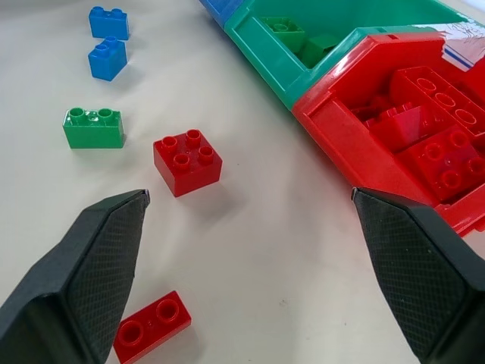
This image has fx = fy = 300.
the small green block at pixel 88,129 grasp width:
23 mm
closer to camera (the small blue studded brick at pixel 107,23 vs the small green block at pixel 88,129):
the small green block
distance the small blue studded brick at pixel 107,23 to the small green block at pixel 88,129:
133 mm
